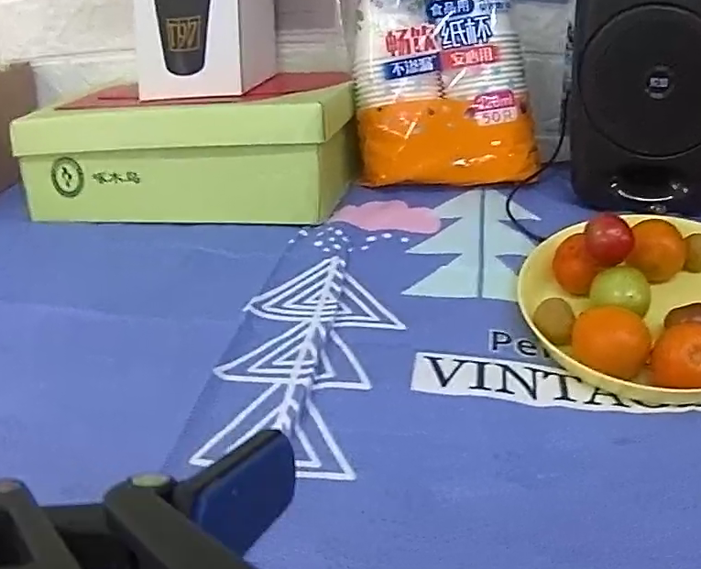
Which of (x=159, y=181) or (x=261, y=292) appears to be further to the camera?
(x=159, y=181)

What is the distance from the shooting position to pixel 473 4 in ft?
1.679

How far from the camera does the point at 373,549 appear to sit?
0.278 metres

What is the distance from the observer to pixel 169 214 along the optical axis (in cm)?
54.3

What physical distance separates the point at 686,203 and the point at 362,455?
1.135 ft

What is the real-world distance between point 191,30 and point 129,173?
124 mm

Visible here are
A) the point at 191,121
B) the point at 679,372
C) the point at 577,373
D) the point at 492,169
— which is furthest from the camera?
the point at 492,169

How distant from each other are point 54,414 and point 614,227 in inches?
13.64

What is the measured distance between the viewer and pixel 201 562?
0.078 meters

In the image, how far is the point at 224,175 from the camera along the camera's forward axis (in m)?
0.518

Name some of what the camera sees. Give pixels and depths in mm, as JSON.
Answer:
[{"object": "paper-cup pack", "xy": [445, 35], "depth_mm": 519}, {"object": "black speaker", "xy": [656, 62], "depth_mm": 448}]

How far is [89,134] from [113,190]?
1.99 inches

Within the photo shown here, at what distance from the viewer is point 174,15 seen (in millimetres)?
515

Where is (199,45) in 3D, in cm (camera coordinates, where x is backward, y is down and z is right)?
(-52.3, -19.0, -12.9)

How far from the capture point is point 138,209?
1.792 ft

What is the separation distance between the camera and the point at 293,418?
1.138 feet

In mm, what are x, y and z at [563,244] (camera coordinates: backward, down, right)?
(-430, -26, 138)

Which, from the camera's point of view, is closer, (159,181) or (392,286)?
(392,286)
